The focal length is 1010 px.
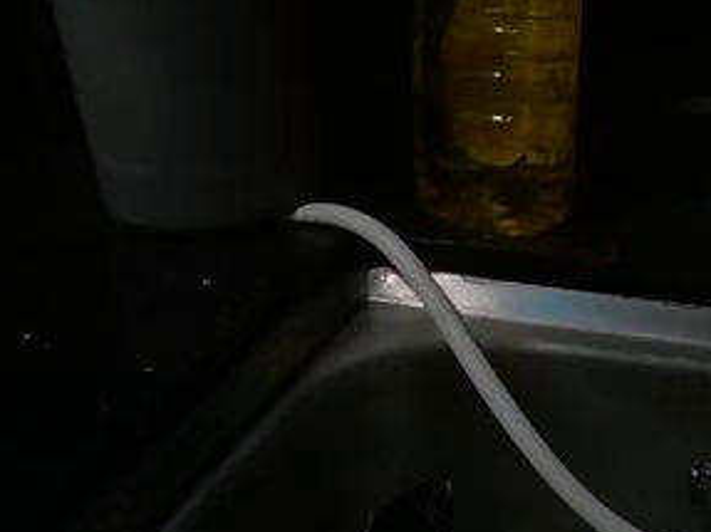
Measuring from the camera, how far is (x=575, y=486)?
1.315 feet

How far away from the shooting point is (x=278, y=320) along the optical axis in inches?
16.41

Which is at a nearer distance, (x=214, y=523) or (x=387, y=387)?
(x=214, y=523)

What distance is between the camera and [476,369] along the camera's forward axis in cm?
41.6

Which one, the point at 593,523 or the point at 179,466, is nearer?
the point at 179,466

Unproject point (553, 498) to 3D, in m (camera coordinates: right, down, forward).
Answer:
(0.087, 0.104, 0.436)

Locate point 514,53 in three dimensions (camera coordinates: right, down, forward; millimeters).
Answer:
(69, -92, 442)

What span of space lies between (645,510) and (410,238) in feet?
0.53

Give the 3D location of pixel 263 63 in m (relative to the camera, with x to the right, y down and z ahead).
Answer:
(-0.039, -0.086, 0.453)

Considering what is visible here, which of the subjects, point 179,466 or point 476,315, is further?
point 476,315

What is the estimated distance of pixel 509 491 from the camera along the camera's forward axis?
0.44m

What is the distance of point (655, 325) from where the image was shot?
405 mm

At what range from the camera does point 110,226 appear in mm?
493

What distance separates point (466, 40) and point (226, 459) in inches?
8.29

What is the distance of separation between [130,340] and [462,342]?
131mm

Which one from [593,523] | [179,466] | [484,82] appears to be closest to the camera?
[179,466]

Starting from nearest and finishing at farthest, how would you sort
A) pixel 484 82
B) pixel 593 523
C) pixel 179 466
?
pixel 179 466, pixel 593 523, pixel 484 82

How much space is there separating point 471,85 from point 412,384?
137mm

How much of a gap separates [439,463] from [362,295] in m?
0.08

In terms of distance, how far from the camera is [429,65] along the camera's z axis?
0.47m

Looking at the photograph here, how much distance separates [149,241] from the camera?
0.48 meters

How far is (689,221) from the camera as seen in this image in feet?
1.50

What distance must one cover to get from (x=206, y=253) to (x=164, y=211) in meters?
0.03
